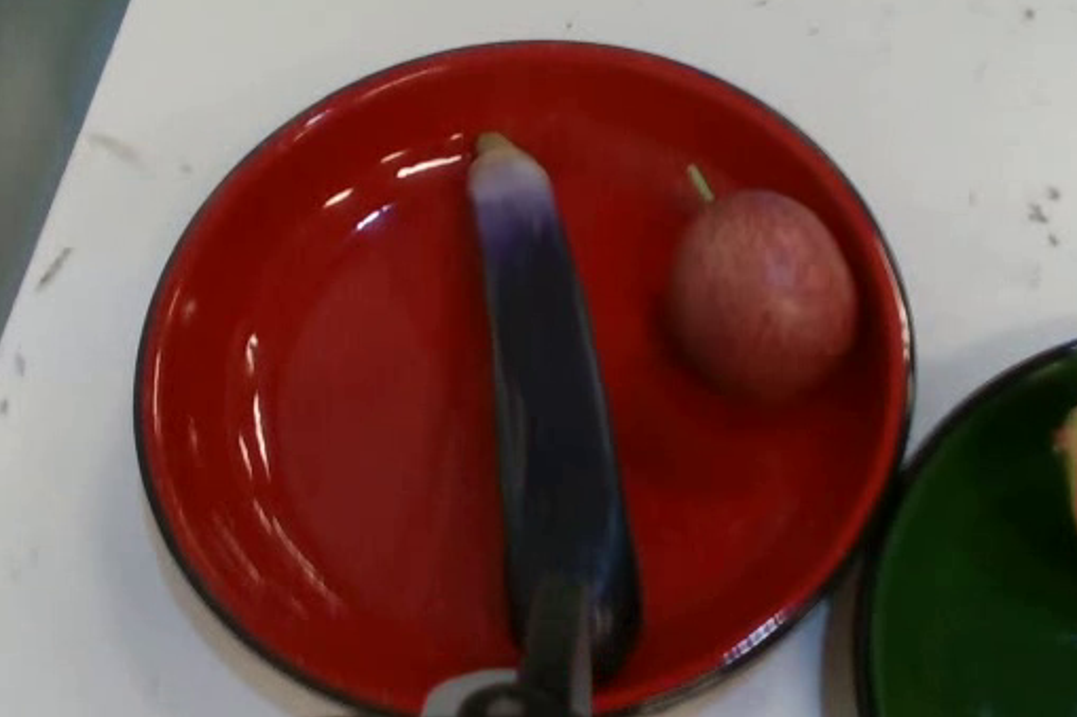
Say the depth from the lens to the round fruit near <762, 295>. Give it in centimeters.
roughly 38.1 cm
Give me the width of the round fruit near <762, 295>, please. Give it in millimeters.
roughly 57 mm
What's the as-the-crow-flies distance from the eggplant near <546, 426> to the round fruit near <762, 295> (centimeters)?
roughly 7.6 cm
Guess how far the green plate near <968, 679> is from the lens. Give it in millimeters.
roughly 376 mm
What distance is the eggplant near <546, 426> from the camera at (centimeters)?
roughly 38.3 cm
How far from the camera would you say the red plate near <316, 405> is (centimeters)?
roughly 43.1 cm
